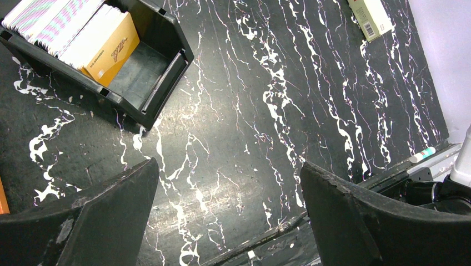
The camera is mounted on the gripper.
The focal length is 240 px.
[request] Seen from the wrist camera, is moving the credit cards seen at (71, 33) toward the black tray seen at (160, 82) a move to the right or to the left?
[reply] right
[request] would the gripper's fingertips end up short of the black tray seen at (160, 82) after going 8.3 cm forward? Yes or no?
[reply] Yes.
[request] To head to the credit cards seen at (71, 33), should the black tray seen at (160, 82) move down or up in the image?
[reply] up
